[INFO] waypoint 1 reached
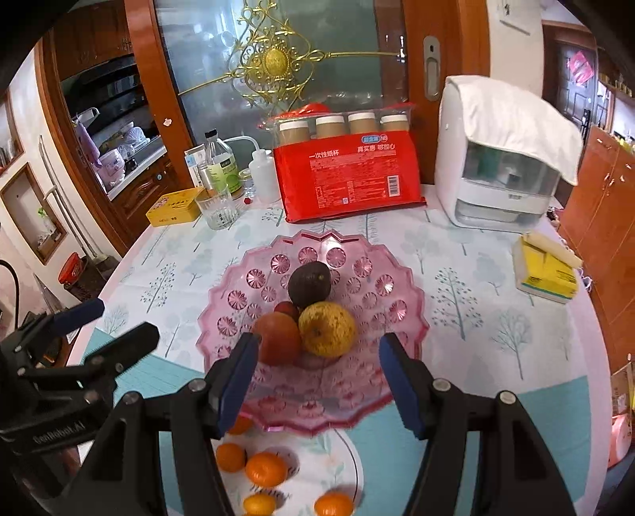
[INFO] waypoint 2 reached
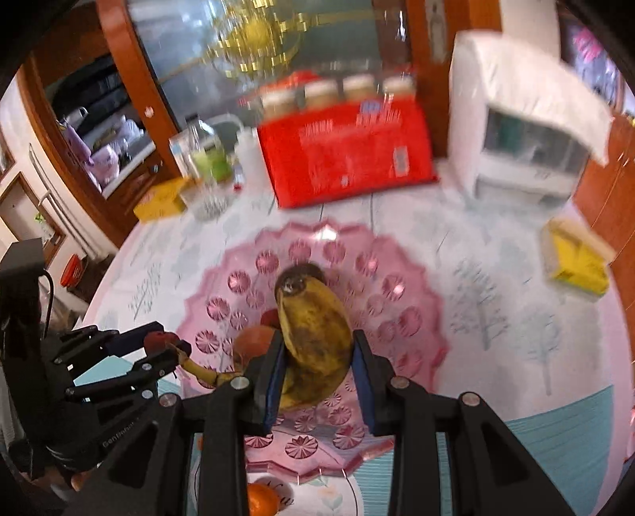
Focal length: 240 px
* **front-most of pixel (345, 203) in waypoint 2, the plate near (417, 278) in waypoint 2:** The plate near (417, 278) in waypoint 2.
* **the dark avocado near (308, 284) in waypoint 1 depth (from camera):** 29.4cm.
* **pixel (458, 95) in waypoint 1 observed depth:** 24.8cm.
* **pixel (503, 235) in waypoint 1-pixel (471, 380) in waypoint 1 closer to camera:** Pixel (471, 380) in waypoint 1.
